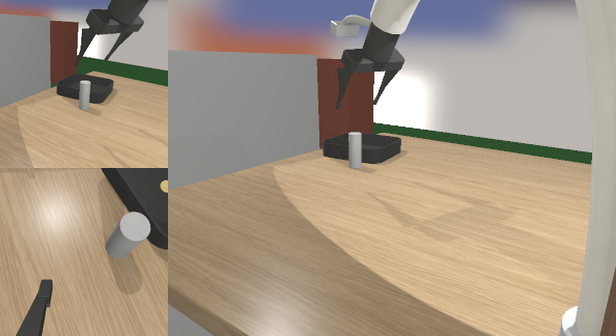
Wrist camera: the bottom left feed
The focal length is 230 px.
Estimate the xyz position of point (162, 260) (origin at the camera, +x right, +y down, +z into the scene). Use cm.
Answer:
(10.3, 1.0, 30.7)

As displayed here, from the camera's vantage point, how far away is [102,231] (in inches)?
12.17

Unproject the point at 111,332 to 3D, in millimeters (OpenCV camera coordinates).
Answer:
(32, 93, 282)

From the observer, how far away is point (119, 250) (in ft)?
0.87

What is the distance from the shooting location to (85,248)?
0.30 metres

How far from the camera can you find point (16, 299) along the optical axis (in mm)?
280

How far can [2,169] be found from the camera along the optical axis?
0.32 m

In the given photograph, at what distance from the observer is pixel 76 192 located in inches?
12.55

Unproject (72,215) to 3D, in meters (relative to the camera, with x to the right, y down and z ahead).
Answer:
(-0.016, -0.050, 0.311)

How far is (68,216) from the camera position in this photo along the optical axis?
0.31 metres

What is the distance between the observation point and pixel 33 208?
308 mm

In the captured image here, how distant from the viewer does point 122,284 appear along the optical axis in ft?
0.97
